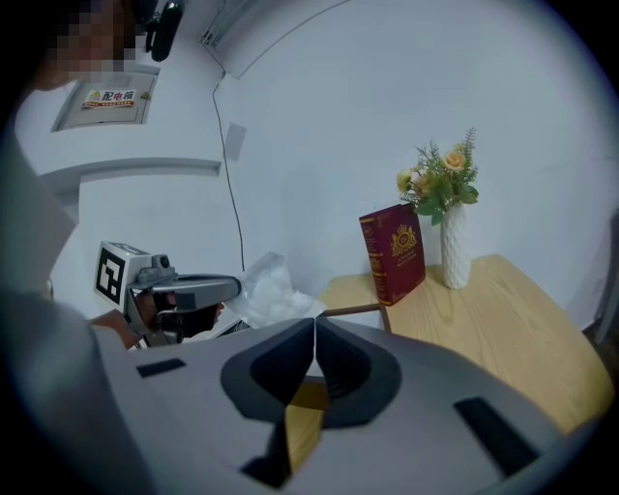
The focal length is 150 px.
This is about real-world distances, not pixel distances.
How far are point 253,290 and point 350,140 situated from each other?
537 mm

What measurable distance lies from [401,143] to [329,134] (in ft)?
0.841

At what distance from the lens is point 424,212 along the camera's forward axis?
24.6 centimetres

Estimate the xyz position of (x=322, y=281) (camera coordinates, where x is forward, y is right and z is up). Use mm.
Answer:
(615, 44, -150)

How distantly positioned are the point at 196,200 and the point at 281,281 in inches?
27.77

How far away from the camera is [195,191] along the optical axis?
57.4 cm

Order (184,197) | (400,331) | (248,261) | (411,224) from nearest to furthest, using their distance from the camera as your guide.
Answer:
(400,331) → (411,224) → (184,197) → (248,261)

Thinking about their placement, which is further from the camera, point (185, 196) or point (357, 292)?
point (185, 196)

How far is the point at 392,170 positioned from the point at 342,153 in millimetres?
180

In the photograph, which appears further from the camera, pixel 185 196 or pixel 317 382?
pixel 185 196

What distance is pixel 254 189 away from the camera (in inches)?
26.86

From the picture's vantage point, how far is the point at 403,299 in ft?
1.046

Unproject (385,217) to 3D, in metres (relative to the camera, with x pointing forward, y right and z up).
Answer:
(0.289, 0.156, 0.064)

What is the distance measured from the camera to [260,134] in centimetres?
60.0

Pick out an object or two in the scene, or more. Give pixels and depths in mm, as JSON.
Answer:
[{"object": "packet", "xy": [269, 288], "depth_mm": 177}]

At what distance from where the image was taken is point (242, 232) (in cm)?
79.5

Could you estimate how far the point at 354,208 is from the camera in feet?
1.595

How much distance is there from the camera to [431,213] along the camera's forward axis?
0.241 m
